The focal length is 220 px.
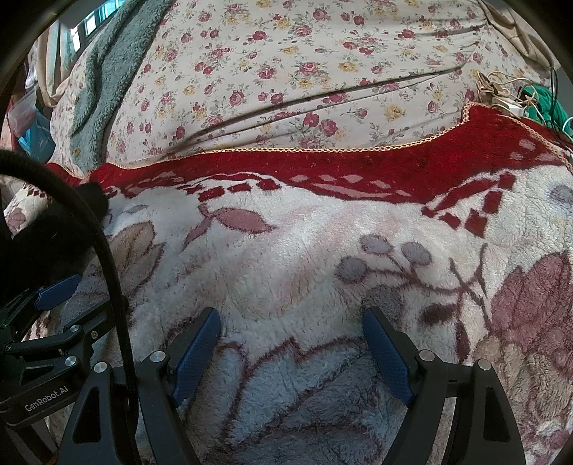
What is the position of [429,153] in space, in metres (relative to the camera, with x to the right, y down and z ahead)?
(0.186, -0.131, 0.226)

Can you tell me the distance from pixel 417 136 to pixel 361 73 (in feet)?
0.40

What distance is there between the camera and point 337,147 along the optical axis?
0.28 metres

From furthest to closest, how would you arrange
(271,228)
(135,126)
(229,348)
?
(135,126) > (271,228) > (229,348)

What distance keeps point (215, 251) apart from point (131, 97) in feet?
1.56

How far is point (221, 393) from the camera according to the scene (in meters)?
0.09

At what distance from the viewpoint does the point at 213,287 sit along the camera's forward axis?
0.419ft

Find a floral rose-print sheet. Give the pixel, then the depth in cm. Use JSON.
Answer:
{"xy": [286, 71], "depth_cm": 24.6}

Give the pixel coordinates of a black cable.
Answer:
[106,258]

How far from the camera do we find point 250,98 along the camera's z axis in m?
0.27

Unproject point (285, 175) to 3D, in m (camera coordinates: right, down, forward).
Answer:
(-0.003, -0.088, 0.236)

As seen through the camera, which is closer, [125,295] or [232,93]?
[125,295]

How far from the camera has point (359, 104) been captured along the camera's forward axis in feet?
0.80

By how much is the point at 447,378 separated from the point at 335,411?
0.05m

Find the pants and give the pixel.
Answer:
[42, 235]

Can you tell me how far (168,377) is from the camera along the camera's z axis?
0.207 feet

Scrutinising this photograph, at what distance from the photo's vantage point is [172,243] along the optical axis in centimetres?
15.7

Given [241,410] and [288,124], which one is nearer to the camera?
[241,410]

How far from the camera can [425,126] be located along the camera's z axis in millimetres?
231

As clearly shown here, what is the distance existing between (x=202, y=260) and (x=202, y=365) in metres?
0.08
